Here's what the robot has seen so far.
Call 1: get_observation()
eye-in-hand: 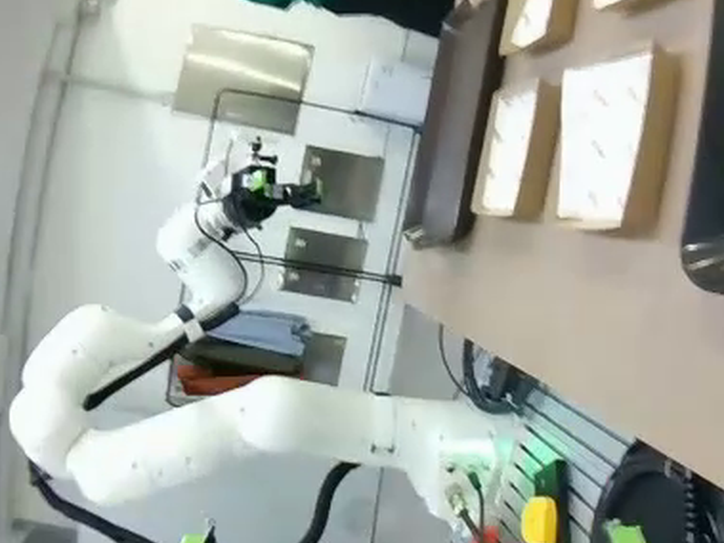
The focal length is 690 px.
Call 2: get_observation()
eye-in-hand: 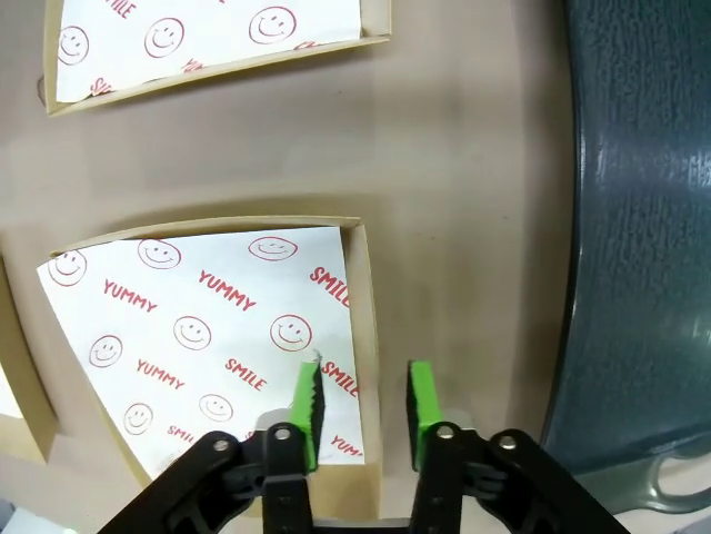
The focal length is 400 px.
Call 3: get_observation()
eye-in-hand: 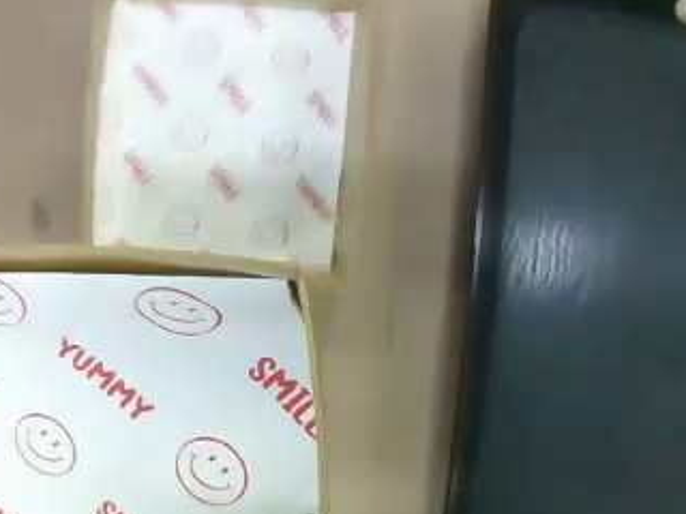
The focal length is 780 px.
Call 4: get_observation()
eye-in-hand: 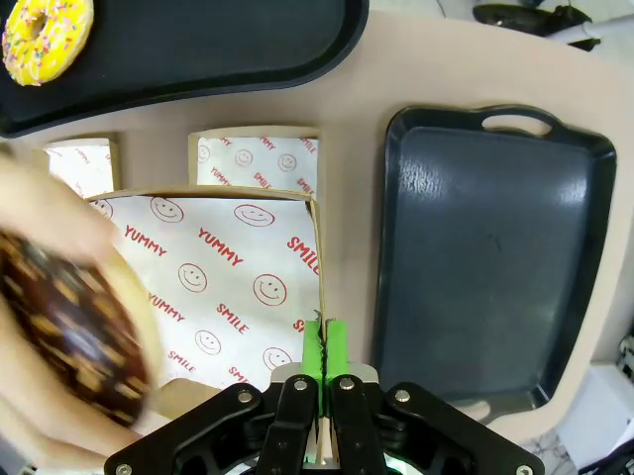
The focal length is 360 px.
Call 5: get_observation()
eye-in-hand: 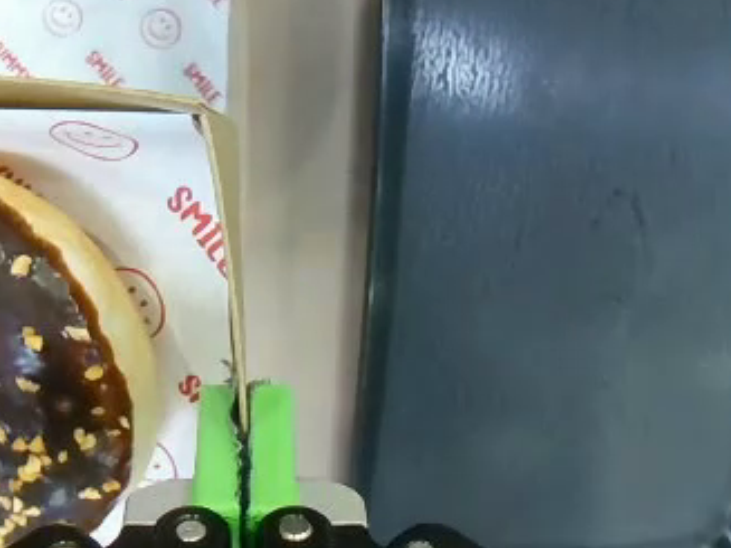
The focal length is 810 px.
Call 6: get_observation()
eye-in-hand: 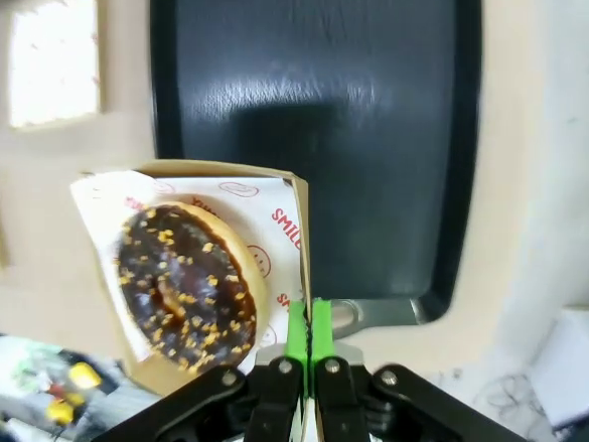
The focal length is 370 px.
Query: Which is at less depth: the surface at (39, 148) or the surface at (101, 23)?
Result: Going with the surface at (101, 23).
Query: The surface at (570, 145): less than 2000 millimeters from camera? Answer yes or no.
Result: Yes.
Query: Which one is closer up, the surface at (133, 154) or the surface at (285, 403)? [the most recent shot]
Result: The surface at (285, 403) is closest.
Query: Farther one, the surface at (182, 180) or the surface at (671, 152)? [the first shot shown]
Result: The surface at (182, 180) lies farther out.
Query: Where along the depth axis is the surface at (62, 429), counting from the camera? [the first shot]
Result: That's 940 millimeters.
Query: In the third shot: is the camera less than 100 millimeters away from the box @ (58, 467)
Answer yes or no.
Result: No.
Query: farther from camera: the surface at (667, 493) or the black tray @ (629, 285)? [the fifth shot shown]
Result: The surface at (667, 493), by depth.
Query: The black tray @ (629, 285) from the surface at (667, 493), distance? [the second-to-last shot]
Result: Just about 154 millimeters.
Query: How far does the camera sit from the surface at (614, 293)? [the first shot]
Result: The camera is 501 millimeters from the surface at (614, 293).
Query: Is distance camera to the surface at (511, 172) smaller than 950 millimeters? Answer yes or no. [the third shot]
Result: Yes.
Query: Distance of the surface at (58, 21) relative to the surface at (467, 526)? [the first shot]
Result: Somewhere around 3861 millimeters.
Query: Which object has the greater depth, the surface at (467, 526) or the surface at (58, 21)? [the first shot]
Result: I'd go with the surface at (58, 21).
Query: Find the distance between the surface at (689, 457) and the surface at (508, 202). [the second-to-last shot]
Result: 213 millimeters
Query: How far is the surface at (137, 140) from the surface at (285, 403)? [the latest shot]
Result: roughly 317 millimeters
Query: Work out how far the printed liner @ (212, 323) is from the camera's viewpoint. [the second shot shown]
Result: About 163 millimeters.
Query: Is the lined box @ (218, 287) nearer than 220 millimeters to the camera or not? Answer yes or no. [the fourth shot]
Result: Yes.
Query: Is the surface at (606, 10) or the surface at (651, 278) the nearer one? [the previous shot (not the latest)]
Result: It's the surface at (606, 10).
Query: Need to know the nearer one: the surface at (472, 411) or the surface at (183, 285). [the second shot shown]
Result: That's the surface at (183, 285).
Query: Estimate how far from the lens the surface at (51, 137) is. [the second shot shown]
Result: About 143 millimeters.
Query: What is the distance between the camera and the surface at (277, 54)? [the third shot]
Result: The depth is 377 millimeters.
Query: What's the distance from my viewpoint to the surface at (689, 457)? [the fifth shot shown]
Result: I'd estimate 465 millimeters.
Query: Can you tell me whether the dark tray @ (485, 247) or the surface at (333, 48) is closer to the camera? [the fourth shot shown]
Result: Looks like the surface at (333, 48).
